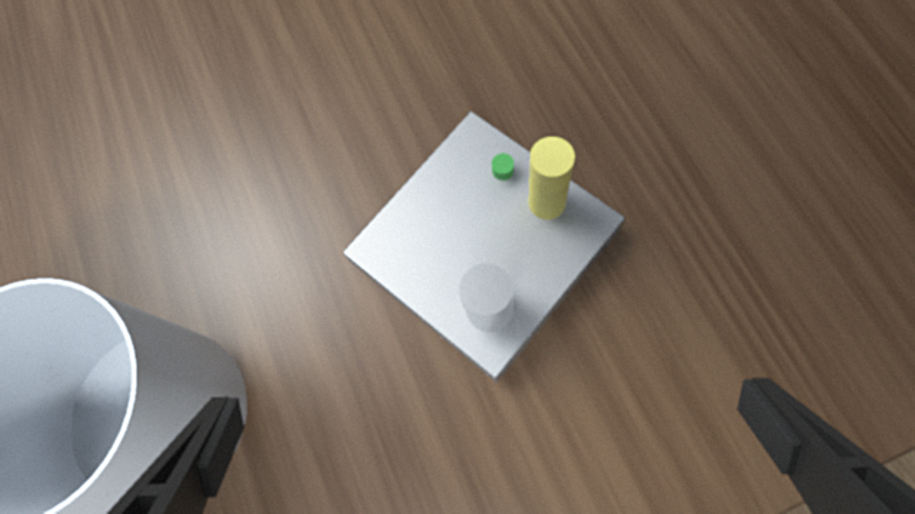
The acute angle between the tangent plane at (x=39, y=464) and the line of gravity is 0°.
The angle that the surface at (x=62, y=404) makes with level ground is 90°.
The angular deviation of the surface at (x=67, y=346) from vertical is 0°.
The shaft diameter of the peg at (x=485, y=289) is 1 inch.
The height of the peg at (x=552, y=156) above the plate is 2 inches.
